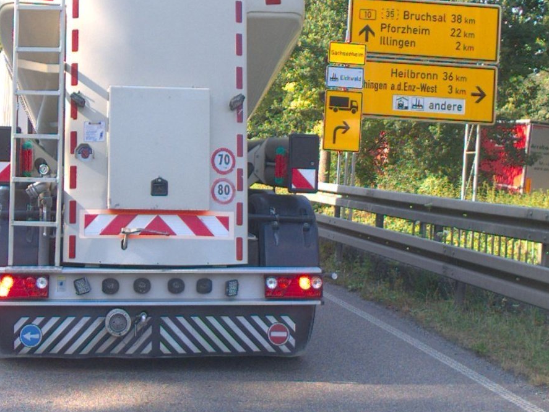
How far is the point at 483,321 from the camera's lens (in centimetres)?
930

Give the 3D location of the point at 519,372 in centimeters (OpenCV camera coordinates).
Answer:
(179, 117, 768)

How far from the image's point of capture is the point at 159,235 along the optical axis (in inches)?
279

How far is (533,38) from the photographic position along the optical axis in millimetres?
24319

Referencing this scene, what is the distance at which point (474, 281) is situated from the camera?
9.46 metres

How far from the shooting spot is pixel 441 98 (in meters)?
18.2

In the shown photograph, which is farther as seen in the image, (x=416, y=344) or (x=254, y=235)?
(x=416, y=344)

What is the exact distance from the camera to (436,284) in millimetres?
11188

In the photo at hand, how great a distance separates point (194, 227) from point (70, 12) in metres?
1.78

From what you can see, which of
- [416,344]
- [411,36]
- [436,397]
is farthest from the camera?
[411,36]

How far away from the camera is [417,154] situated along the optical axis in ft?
78.4

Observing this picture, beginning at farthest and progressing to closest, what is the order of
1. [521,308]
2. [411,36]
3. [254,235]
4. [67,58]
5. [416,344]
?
[411,36] → [521,308] → [416,344] → [254,235] → [67,58]

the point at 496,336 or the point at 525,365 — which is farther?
the point at 496,336

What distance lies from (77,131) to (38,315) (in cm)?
129

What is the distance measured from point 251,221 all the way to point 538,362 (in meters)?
2.43

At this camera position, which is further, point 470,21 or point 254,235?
point 470,21

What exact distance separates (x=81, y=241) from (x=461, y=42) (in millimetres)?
12430

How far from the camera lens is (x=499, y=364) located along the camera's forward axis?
7.96 meters

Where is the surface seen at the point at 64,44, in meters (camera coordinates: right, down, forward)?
(-1.57, -1.15, 7.36)

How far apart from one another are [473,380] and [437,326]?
2.03m

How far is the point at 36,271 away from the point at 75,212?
491mm

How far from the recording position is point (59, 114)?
8199 mm

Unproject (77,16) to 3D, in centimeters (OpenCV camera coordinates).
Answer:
(-145, -133, 723)
